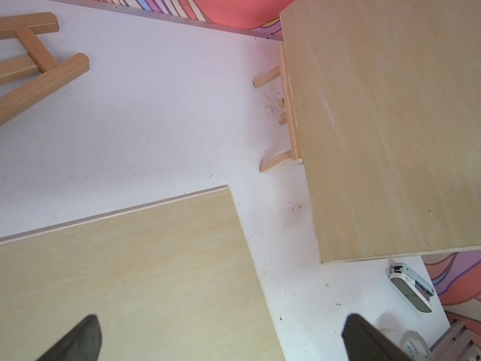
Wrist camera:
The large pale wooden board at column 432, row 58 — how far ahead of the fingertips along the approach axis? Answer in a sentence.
The forward distance from the fingertips along the approach axis to the large pale wooden board at column 432, row 58 is 27.1 centimetres.

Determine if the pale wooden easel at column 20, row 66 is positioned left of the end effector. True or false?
True

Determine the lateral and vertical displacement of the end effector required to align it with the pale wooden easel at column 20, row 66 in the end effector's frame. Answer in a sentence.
Aligning the claw with the pale wooden easel at column 20, row 66 in the gripper's frame takes 25.6 centimetres to the left and 7.4 centimetres up.

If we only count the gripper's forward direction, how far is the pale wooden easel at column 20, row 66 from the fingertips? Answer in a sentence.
The forward distance from the fingertips along the approach axis to the pale wooden easel at column 20, row 66 is 28.7 centimetres.

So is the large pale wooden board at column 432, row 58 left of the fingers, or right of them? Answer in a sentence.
To grasp the large pale wooden board at column 432, row 58, the jaws have to slide right.

